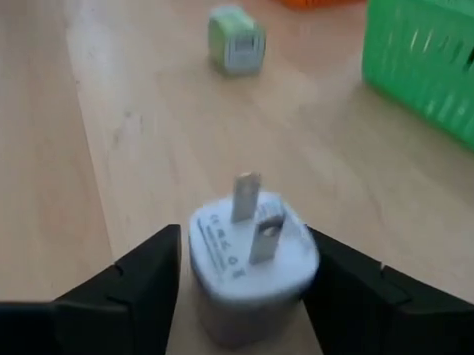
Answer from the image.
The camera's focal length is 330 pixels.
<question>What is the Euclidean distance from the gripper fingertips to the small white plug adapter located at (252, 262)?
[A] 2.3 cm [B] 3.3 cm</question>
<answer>[B]</answer>
